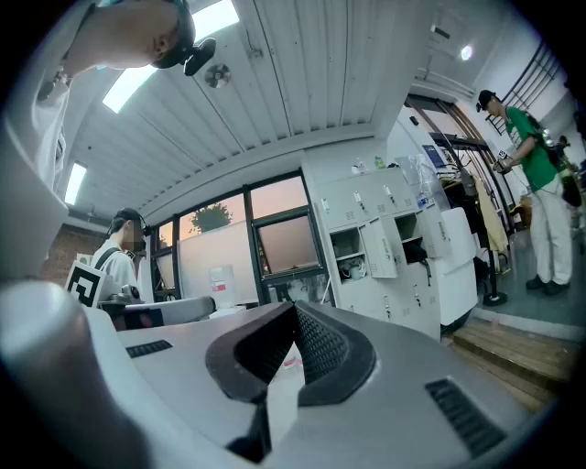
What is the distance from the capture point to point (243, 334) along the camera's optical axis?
0.060 m

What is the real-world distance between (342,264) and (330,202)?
57.4 centimetres

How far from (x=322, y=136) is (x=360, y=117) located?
0.644 m

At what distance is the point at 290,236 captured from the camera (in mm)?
1944

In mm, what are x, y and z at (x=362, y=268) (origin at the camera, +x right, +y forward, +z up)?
(595, 1115, -307)

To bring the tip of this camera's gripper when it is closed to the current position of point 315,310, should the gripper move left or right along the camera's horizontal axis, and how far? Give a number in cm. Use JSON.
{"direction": "right", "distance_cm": 2.2}

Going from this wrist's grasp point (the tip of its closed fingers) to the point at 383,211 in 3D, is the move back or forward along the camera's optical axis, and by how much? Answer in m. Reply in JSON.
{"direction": "forward", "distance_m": 0.939}

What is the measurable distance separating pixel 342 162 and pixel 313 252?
4.194ft

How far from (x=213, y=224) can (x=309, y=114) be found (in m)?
2.184

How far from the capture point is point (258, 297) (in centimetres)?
172.3

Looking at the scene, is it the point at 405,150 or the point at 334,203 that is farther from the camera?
the point at 405,150

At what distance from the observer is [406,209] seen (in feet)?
3.319

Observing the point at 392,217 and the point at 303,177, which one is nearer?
the point at 392,217

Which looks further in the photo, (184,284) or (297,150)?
(184,284)

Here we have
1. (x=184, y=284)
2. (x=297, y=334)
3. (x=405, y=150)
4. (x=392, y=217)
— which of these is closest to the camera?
(x=297, y=334)

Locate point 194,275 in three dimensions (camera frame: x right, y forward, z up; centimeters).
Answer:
(-169.1, 202.1, -71.1)

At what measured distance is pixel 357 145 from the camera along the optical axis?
1.690 meters

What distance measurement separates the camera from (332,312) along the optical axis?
84 millimetres

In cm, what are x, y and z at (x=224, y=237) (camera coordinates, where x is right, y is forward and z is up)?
(-108.1, 204.3, -6.4)

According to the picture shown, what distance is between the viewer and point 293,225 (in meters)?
1.955

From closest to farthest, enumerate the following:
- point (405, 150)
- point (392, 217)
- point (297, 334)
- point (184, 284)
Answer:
point (297, 334)
point (392, 217)
point (405, 150)
point (184, 284)

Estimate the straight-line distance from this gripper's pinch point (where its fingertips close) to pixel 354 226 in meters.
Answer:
1.087

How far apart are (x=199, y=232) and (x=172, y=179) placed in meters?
1.030

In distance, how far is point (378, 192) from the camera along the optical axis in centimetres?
108.0

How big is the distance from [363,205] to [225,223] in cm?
198.7

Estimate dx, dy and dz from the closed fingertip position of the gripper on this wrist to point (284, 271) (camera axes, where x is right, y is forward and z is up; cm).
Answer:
(-12.1, 173.4, -46.3)

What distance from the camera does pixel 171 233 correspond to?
2.237 m
